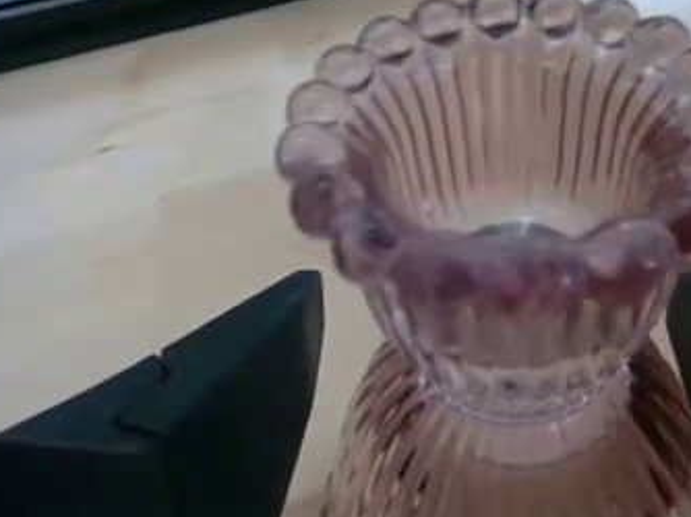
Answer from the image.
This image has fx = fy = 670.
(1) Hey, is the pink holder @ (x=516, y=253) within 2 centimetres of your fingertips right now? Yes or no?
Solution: No.
